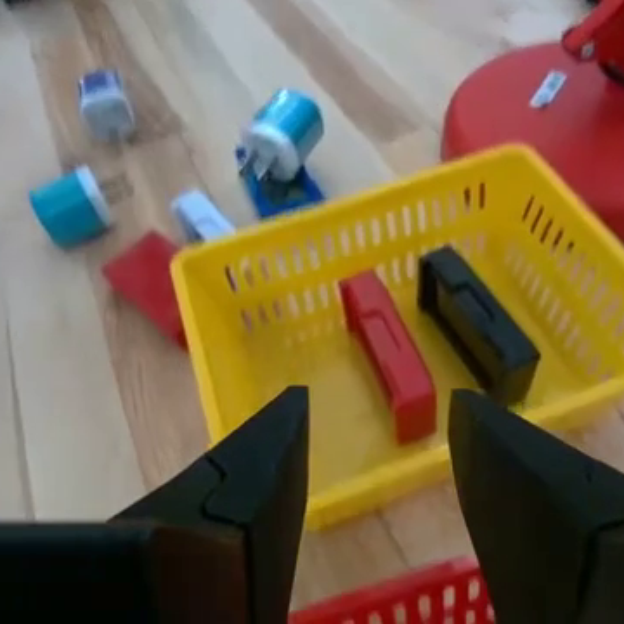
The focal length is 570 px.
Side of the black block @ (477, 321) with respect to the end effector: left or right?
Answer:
Right
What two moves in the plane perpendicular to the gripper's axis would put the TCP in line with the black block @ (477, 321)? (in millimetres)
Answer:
Right 45 millimetres; down 21 millimetres
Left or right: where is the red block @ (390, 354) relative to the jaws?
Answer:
Right
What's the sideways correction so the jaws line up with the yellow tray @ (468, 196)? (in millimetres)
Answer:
Right 49 millimetres
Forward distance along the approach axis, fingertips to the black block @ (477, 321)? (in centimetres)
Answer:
10.2 centimetres
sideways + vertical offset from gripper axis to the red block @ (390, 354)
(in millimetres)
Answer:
Right 12 millimetres; down 30 millimetres
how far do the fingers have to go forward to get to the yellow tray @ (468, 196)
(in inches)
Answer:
5.8 inches
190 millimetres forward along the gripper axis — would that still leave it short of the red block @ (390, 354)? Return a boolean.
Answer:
False
